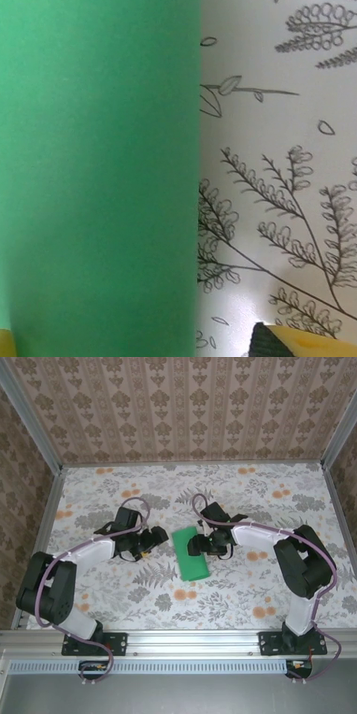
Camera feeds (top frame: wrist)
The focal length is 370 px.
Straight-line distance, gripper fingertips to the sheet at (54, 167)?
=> roughly 0.049 meters
